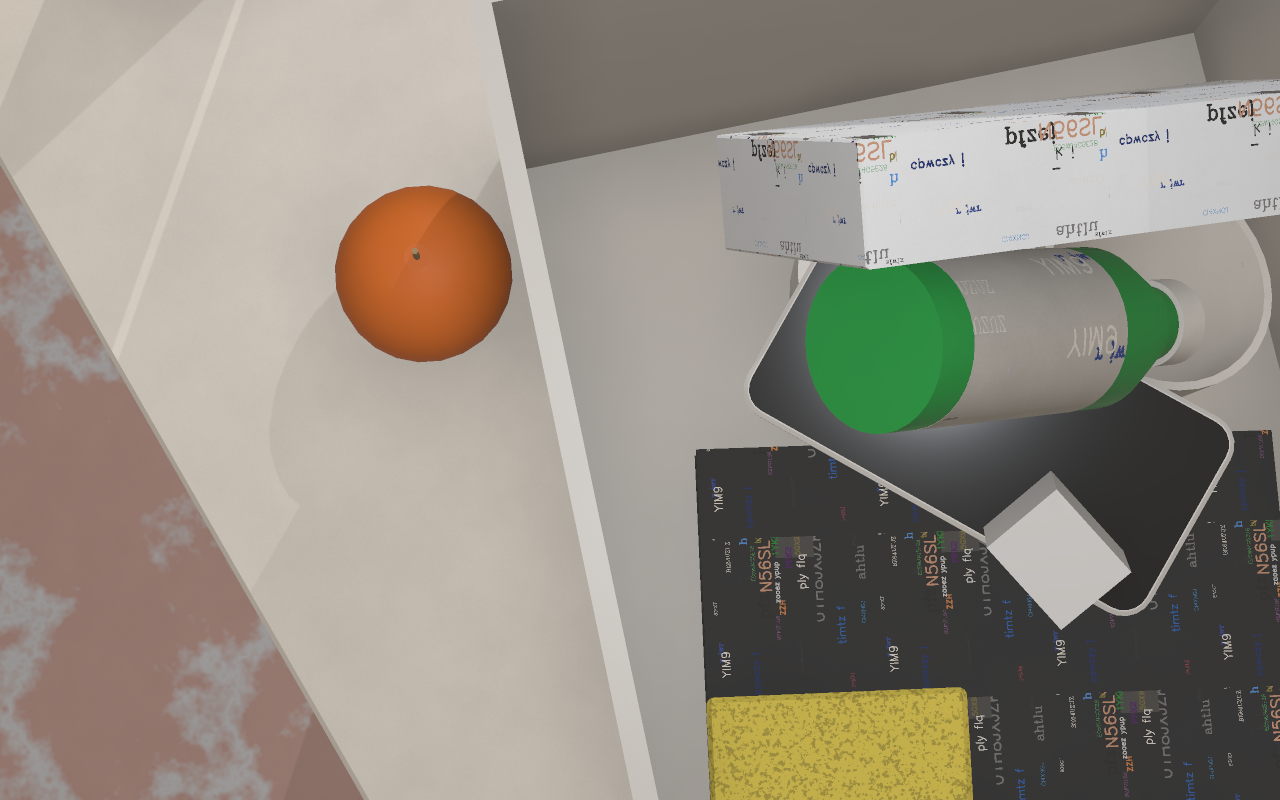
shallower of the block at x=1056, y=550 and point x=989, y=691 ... The block at x=1056, y=550.
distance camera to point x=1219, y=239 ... 86.3 cm.
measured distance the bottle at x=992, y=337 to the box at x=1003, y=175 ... 5.2 cm.
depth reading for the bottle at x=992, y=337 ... 71.4 cm.
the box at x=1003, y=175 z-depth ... 69.0 cm.
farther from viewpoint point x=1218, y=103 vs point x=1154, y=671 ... Point x=1154, y=671.
